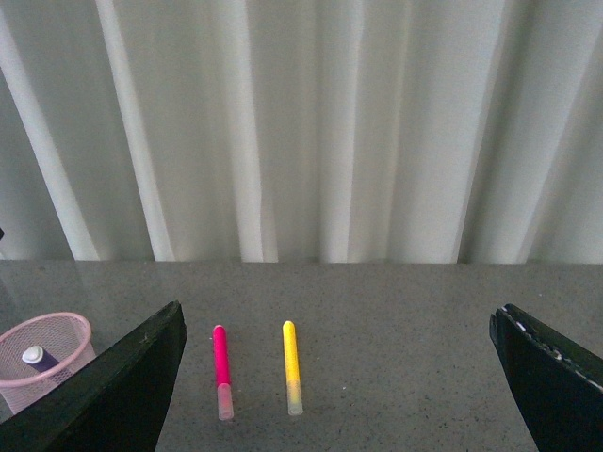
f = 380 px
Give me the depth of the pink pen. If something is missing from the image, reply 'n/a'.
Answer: The range from the camera to the pink pen is 44.2 cm.
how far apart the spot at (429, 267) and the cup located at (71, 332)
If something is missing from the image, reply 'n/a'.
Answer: A string stretched from the spot at (429, 267) to the cup located at (71, 332) would measure 52.1 cm.
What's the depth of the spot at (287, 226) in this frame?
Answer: In this image, the depth of the spot at (287, 226) is roughly 65.0 cm.
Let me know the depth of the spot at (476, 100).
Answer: The range from the camera to the spot at (476, 100) is 51.5 cm.
